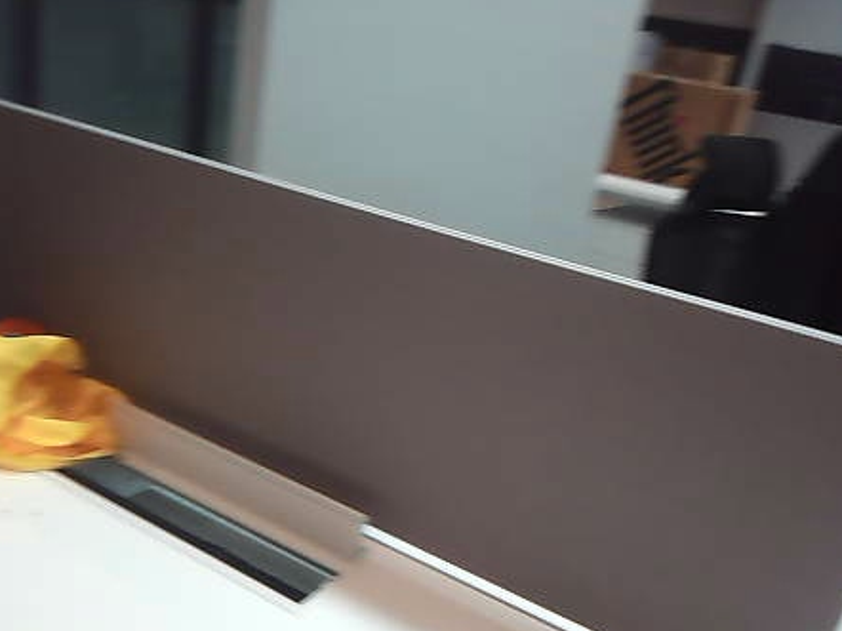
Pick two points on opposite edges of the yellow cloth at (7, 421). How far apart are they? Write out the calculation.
Real size ≈ 14.1 cm
Endpoints: (4, 338), (10, 468)
Size in pixels = √((10 - 4)² + (468 - 338)²) = 130 px
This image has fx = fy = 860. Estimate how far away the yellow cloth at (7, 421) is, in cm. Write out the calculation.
Distance = focal length · real size / size in pixels = 860 · 14.1 / 130 = 93.3 cm
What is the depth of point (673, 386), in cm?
68.7
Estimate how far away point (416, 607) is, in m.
0.83
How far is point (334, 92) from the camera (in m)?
2.24
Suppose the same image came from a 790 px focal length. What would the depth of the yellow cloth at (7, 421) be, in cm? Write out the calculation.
Distance = focal length · real size / size in pixels = 790 · 14.1 / 130 = 85.7 cm
